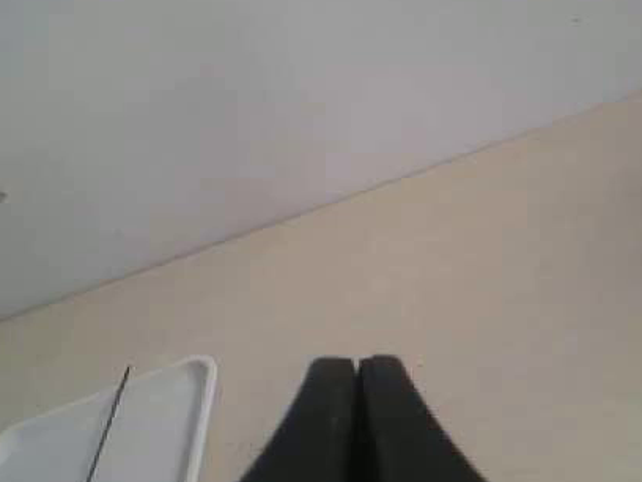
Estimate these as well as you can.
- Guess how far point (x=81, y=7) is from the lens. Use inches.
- Roughly 24.7 inches from the viewpoint.
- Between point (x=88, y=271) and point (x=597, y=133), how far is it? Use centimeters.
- Straight line: 48.6 centimeters.
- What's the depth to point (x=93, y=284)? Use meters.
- 0.773 meters, roughly.
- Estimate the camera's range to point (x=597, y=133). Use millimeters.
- Close to 623 millimeters.
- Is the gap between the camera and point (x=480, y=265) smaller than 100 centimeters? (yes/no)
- Yes.
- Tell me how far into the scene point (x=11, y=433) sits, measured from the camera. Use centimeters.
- Maybe 57.8 centimeters.
